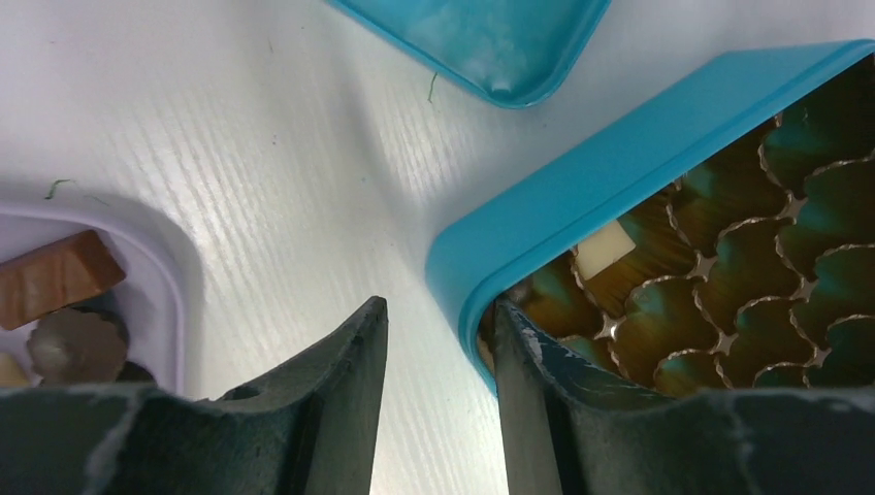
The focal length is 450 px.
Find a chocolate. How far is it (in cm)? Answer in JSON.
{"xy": [68, 270], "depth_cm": 14.3}
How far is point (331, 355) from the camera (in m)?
0.093
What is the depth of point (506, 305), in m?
0.128
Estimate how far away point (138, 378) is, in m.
0.170
